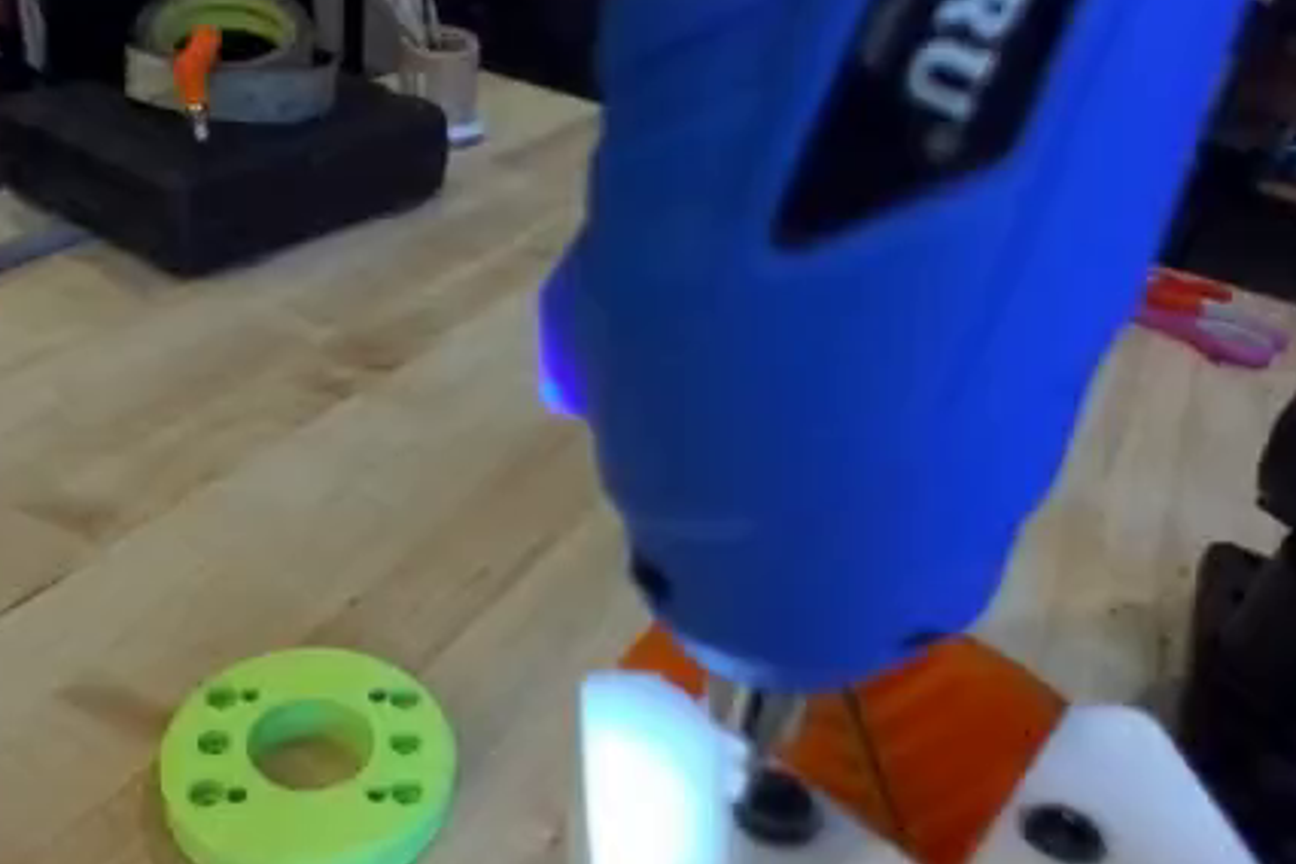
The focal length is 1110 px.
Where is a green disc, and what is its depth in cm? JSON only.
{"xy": [290, 844], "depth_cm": 31.1}
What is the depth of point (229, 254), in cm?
62.7
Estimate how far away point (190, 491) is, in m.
0.467
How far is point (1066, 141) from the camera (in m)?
0.074
